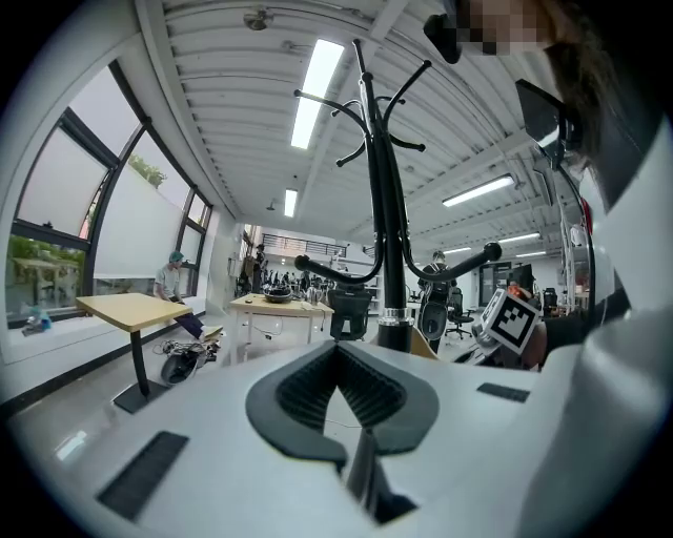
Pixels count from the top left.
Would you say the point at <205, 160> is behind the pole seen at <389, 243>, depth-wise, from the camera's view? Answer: yes
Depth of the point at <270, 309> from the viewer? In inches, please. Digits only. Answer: 53.2
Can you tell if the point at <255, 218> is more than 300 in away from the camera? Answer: no
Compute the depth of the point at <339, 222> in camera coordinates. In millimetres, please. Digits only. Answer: 4327
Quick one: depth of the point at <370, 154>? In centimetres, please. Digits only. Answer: 27.0
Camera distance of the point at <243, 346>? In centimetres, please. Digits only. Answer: 189.9
